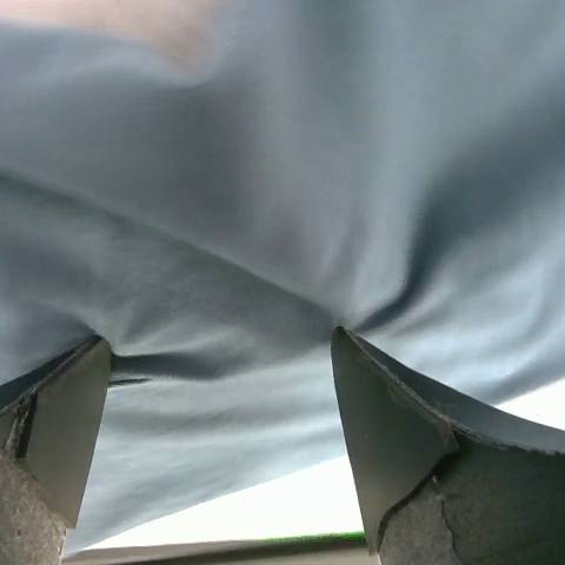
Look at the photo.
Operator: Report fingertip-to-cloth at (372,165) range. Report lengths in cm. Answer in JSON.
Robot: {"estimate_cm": 7.1}
